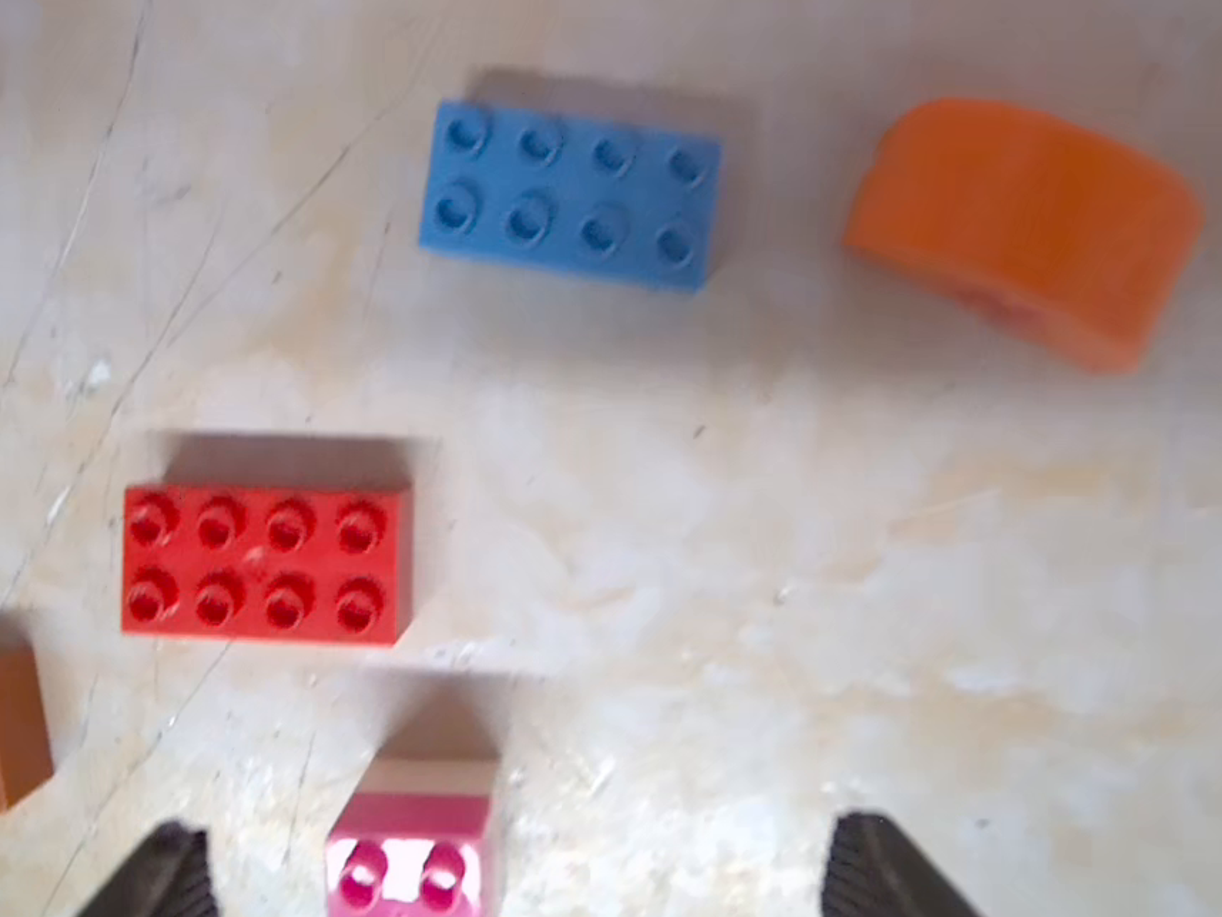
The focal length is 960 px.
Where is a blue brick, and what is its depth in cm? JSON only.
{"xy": [569, 196], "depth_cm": 21.2}
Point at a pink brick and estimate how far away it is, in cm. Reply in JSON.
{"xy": [408, 843], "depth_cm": 19.2}
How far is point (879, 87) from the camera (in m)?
0.225
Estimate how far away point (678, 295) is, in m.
0.229
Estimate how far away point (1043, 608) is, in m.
0.219
